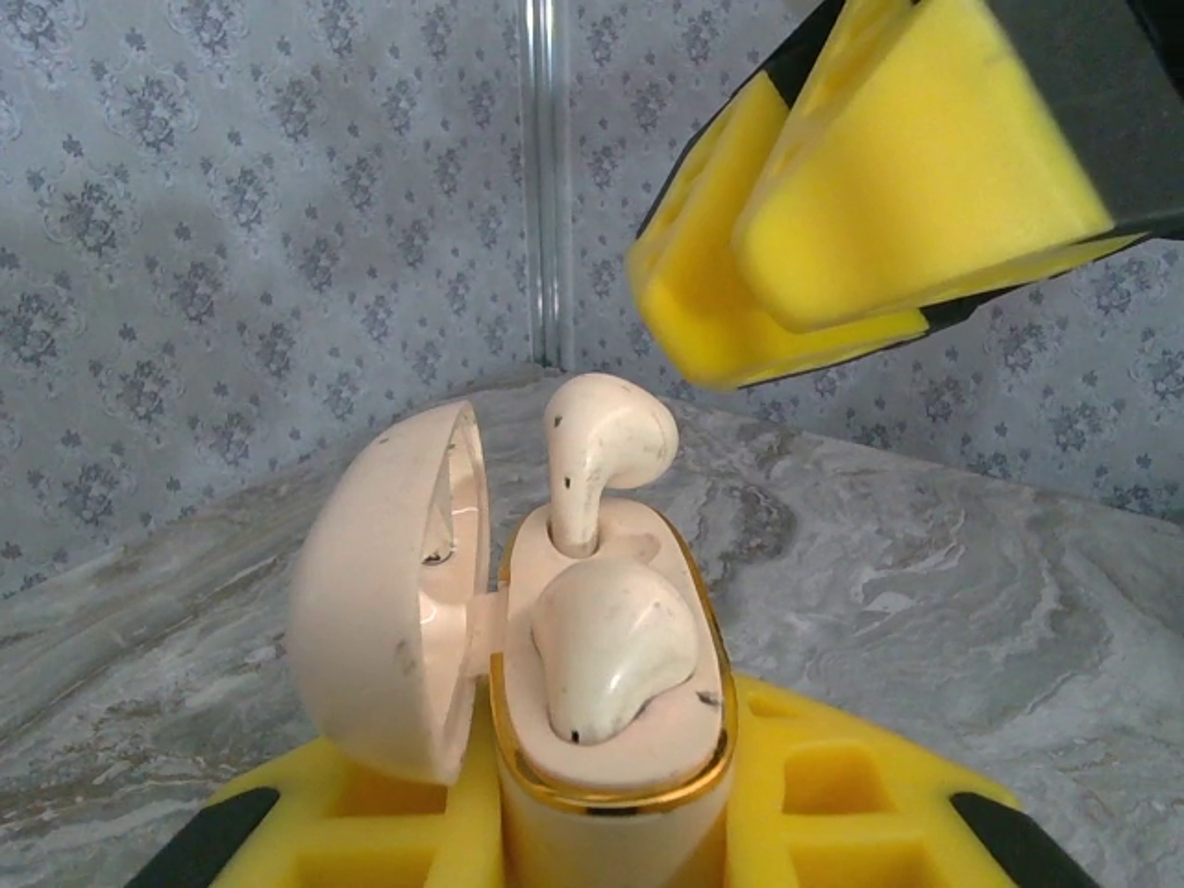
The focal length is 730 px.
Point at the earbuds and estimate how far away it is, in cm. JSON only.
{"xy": [611, 648], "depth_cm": 6.8}
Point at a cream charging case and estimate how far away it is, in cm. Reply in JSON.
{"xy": [611, 787], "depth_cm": 6.1}
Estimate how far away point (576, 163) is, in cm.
85.4
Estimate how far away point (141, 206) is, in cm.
52.8
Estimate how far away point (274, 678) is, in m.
0.421
